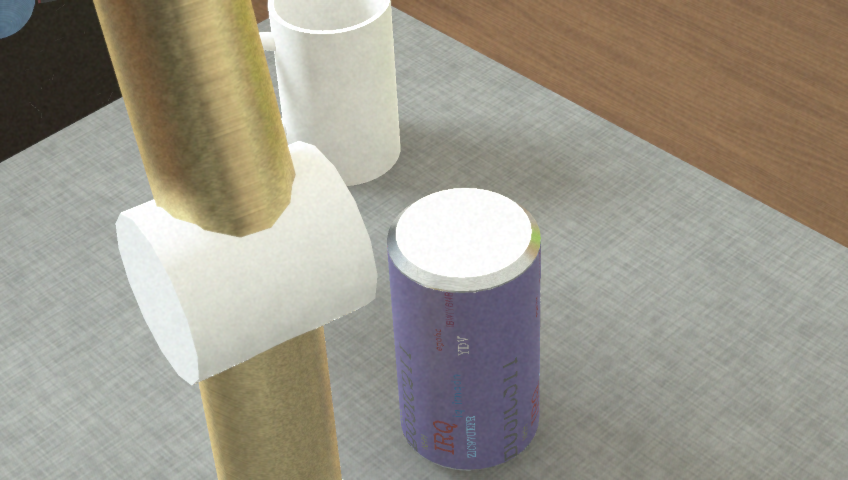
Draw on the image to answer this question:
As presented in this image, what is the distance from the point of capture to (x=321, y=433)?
579 millimetres

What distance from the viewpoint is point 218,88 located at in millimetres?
487

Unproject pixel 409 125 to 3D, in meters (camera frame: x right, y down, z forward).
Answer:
(-0.009, -0.068, 0.916)

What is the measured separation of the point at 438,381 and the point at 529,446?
75mm

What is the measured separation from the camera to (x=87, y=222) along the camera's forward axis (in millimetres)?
862

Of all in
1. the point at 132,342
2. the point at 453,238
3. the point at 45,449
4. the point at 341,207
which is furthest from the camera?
the point at 132,342

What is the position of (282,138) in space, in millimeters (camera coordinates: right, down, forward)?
(-47, -34, 515)

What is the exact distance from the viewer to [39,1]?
74.9 centimetres

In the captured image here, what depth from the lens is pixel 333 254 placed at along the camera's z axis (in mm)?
519

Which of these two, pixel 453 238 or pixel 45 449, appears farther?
pixel 45 449

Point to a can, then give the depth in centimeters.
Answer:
(466, 326), 64.8 centimeters

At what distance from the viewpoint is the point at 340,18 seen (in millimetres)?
876

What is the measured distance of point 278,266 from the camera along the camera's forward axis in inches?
20.14

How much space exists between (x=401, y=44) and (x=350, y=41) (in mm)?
170

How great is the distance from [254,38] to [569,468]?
30.2 cm

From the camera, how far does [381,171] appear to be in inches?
34.66

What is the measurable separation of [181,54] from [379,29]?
351 millimetres

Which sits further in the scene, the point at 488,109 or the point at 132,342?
the point at 488,109
